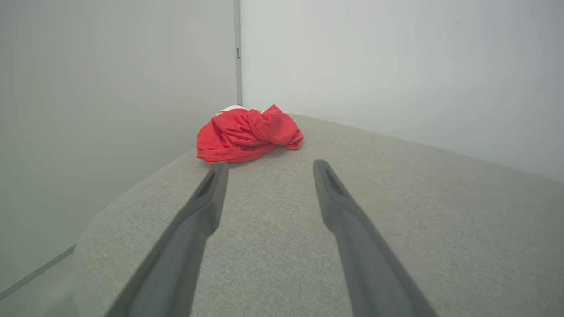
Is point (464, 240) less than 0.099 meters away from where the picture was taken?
no
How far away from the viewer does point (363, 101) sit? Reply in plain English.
Depth: 0.687 meters.
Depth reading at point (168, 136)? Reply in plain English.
0.666 meters, roughly.
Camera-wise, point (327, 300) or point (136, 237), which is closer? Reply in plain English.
point (327, 300)
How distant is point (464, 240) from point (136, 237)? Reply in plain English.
Best guess: 0.377 meters.
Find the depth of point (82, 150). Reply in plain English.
Depth: 0.477 meters.
